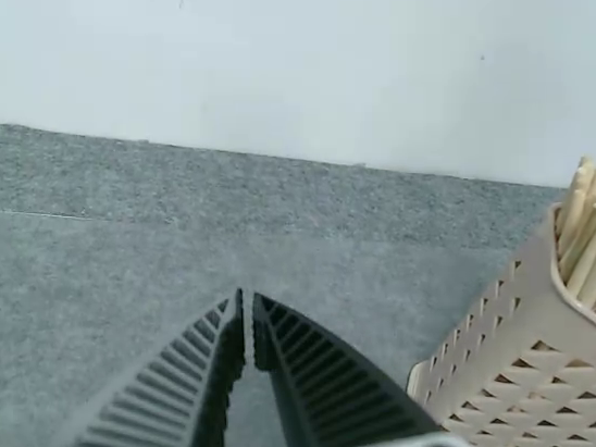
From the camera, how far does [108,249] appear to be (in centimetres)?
35.0

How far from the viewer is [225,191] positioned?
1.404 ft

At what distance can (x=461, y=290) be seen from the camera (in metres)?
0.417

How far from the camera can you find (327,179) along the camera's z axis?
480 millimetres

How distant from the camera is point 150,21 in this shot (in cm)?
37.9

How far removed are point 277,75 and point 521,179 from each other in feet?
1.054

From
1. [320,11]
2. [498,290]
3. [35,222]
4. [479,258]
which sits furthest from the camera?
[479,258]

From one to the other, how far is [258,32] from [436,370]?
0.945ft

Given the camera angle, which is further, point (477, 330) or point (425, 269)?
point (425, 269)

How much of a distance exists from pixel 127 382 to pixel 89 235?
11.40 inches

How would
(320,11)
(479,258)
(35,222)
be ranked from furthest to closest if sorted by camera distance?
(479,258)
(320,11)
(35,222)

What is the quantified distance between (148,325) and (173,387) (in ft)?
0.782

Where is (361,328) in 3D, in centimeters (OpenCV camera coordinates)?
(4.7, 7.7, 36.0)

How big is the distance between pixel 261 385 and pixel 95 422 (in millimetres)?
235

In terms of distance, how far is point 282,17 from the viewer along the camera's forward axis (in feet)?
1.294

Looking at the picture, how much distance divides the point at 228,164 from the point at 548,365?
31.6 cm

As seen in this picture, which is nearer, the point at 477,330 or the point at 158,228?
the point at 477,330

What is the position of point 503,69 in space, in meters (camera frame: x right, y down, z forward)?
(0.190, -0.143, 0.464)

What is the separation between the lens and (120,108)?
0.424 meters

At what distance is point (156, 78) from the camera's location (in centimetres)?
41.1

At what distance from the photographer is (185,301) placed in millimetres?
336

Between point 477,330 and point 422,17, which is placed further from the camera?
point 422,17

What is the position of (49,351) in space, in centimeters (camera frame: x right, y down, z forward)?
(-14.7, 7.6, 28.7)
